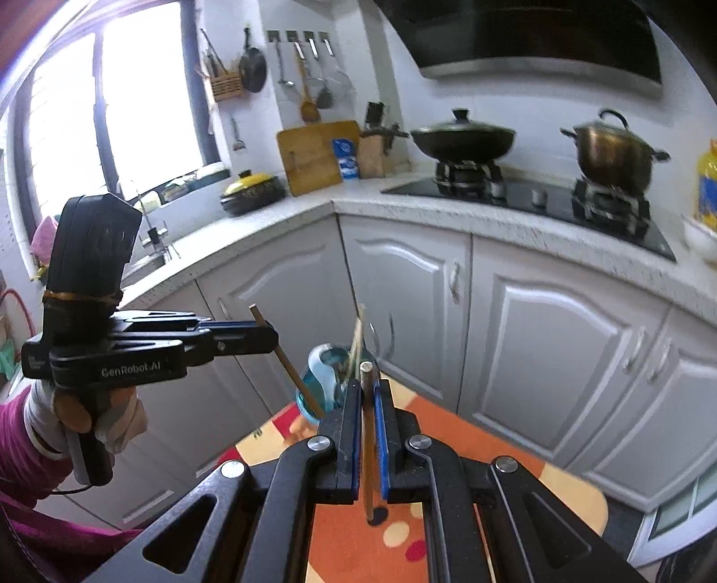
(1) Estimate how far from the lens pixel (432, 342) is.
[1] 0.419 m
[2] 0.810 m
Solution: 2
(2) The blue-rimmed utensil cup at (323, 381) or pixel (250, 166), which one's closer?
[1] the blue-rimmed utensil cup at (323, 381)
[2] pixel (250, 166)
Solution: 1
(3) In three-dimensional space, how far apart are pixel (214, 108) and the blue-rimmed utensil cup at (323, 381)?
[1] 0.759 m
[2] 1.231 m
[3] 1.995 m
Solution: 2
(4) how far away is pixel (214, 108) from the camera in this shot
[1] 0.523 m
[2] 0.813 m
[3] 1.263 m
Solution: 2
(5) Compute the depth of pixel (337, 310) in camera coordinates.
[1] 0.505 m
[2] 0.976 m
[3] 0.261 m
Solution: 2
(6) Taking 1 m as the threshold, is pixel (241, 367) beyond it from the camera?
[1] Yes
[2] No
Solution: 2
